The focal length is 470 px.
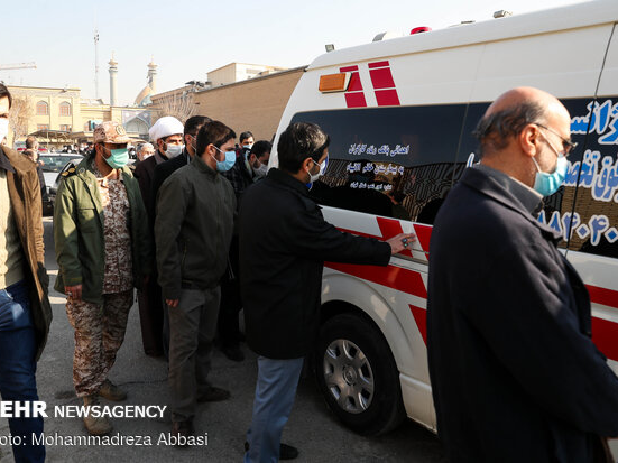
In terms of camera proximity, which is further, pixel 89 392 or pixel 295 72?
pixel 295 72

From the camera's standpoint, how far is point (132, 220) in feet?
10.8

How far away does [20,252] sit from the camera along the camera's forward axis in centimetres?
249

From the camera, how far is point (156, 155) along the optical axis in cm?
440

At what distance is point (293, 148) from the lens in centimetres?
236

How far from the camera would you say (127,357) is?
434cm

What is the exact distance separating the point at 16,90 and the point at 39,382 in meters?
80.8

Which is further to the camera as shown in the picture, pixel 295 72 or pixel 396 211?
pixel 295 72

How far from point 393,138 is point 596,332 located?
1.43m

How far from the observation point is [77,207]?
300 centimetres

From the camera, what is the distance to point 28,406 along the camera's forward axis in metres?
2.46

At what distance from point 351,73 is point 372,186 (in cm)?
82

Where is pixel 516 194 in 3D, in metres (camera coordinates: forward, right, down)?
(1.28, 0.56, -0.10)

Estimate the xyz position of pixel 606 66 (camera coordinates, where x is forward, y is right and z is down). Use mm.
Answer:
(1944, 1212, -672)

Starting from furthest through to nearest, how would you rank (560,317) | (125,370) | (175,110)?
(175,110) → (125,370) → (560,317)

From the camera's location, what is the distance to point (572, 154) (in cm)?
203

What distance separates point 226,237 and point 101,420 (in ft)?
4.86

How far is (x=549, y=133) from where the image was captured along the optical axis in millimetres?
1312

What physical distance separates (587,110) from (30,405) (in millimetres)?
3021

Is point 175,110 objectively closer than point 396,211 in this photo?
No

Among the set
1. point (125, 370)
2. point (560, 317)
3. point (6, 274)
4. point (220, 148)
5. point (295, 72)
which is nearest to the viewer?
point (560, 317)

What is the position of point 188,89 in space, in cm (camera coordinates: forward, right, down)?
(4594, -1168, -1386)

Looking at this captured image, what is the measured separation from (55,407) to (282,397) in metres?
2.02
